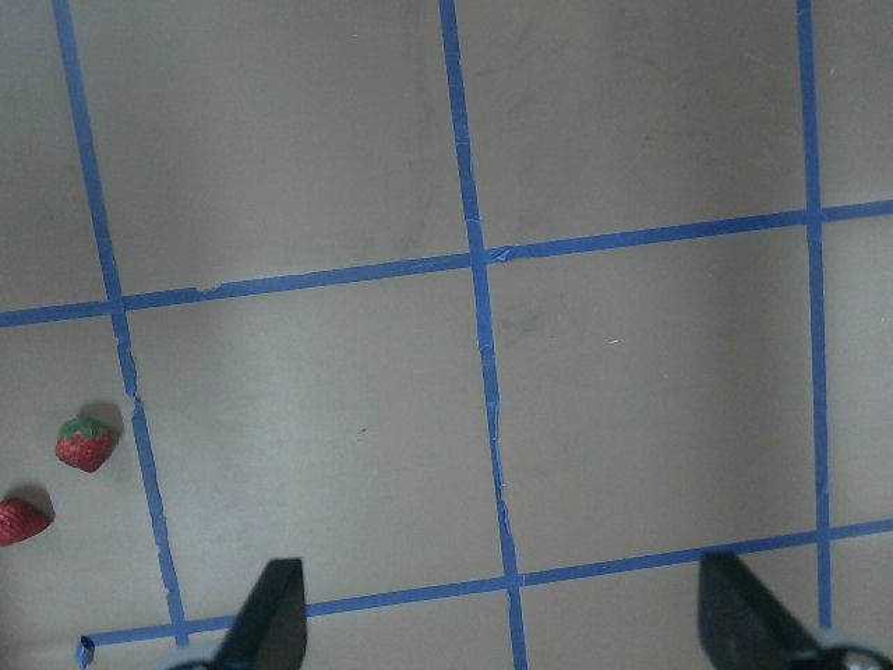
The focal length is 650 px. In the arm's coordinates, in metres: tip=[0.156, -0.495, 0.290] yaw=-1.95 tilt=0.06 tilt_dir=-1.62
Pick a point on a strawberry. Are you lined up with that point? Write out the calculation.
Strawberry: at (85, 445)
Where the gripper would land: (445, 386)
Error right in the image ≈ -0.233 m
Error up in the image ≈ -0.027 m
Image right, in the arm's axes = (cos(yaw), sin(yaw)) = (cos(-1.95), sin(-1.95)) = (-0.370, -0.929)
Image up, in the arm's axes = (-sin(yaw), cos(yaw)) = (0.929, -0.370)
Move = error right × image right + error up × image up = -0.233 × (-0.370, -0.929) + (-0.027) × (0.929, -0.370) = (0.061, 0.226) m
Target = tip + move = (0.156, -0.495) + (0.061, 0.226) = (0.217, -0.269) m
Distance to move = √(0.061² + 0.226²) = 0.234 m
Lined up (within 0.02 m)? 0.234 ≥ 0.02, so no
